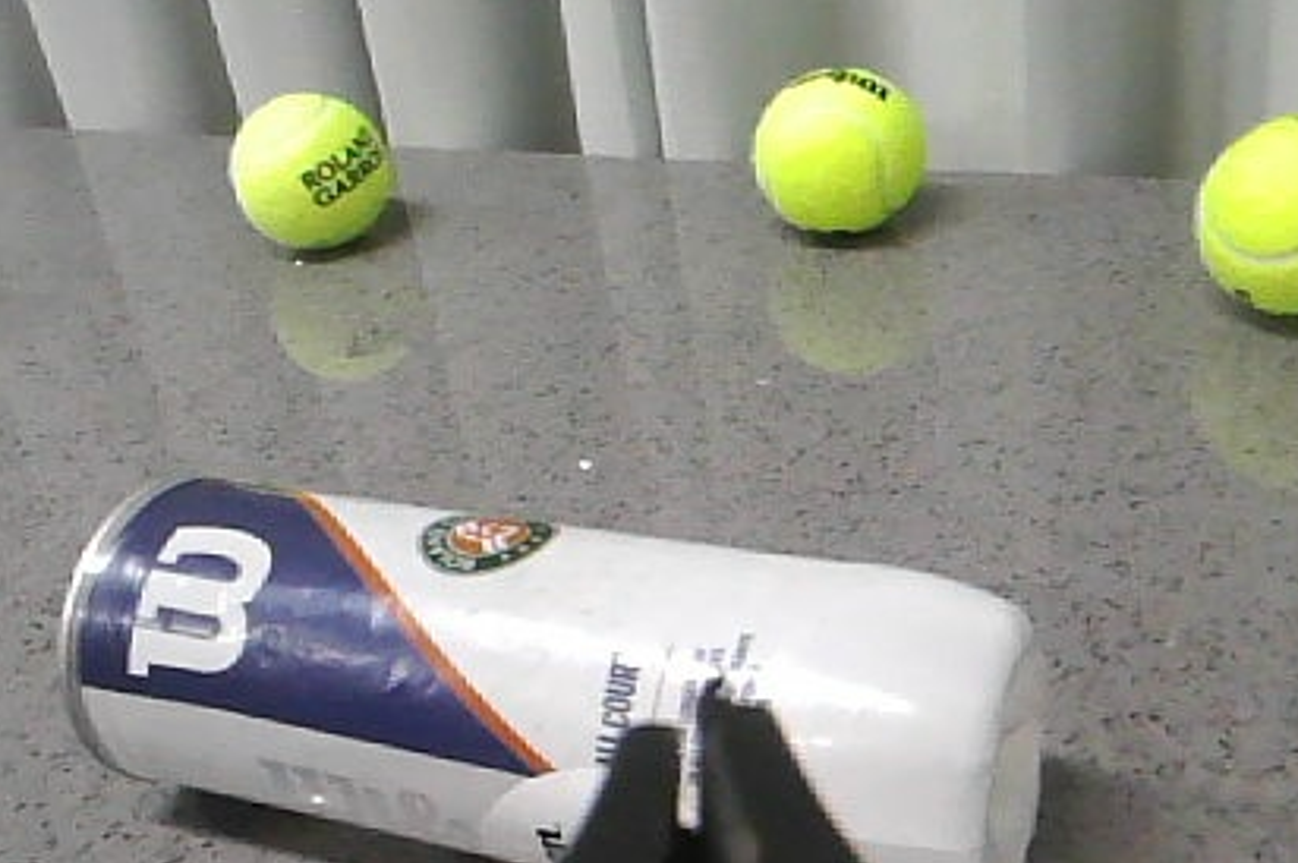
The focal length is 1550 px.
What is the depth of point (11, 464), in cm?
55.5
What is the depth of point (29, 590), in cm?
48.1
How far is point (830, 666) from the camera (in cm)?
29.4
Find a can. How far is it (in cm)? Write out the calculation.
Location: (404, 669)
Edges: (72, 588), (1038, 781)
Span in the image = √((1038 − 72)² + (781 − 588)²) = 985 px
Actual span ≈ 21.3 cm
Depth = focal length × actual span / span in the image = 1550 × 21.3 / 985 = 33.5 cm
